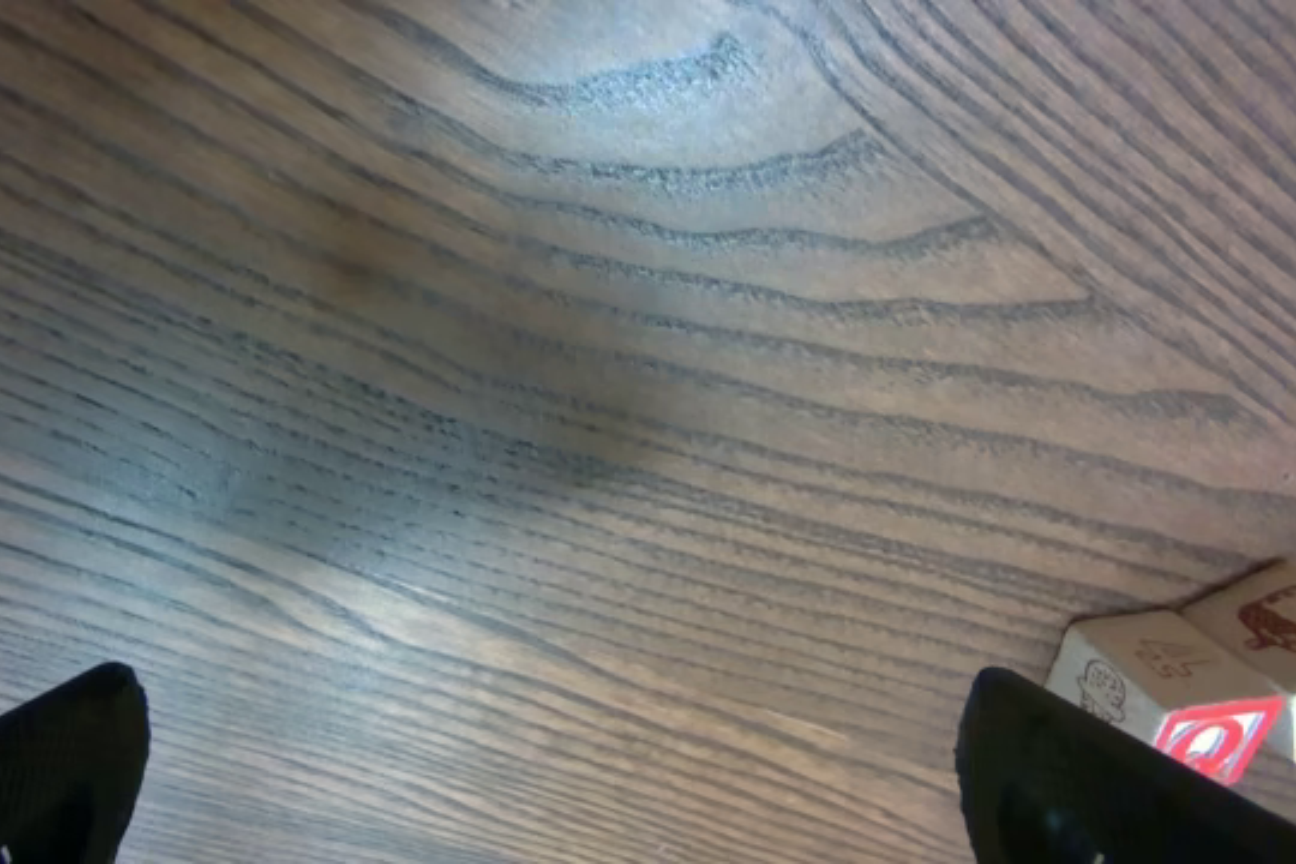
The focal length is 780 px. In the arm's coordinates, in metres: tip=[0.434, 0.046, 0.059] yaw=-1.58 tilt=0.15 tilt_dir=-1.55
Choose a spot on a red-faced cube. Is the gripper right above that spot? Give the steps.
Red-faced cube: pixel (1143, 670)
Where the gripper would land: (486, 458)
Offset right in the picture ≈ 0.153 m
Offset up in the picture ≈ -0.058 m
Picture right, in the arm's axes = (cos(yaw), sin(yaw)) = (cos(-1.58), sin(-1.58)) = (-0.009, -1.000)
Picture up, in the arm's axes = (-sin(yaw), cos(yaw)) = (1.000, -0.009)
Move = offset right × picture right + offset up × picture up = 0.153 × (-0.009, -1.000) + (-0.058) × (1.000, -0.009) = (-0.059, -0.152) m
New position = tip + move = (0.434, 0.046) + (-0.059, -0.152) = (0.375, -0.106) m
Length of the move = √((-0.059)² + (-0.152)²) = 0.163 m
Lined up (within 0.02 m)? 0.163 ≥ 0.02, so no
